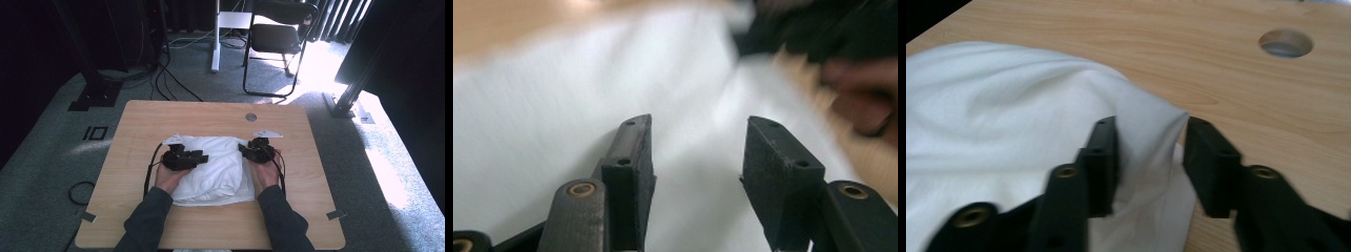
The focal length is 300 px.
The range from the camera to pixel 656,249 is 18 centimeters.
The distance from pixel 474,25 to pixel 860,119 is 31 centimeters.
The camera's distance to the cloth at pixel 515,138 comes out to 19 centimeters.
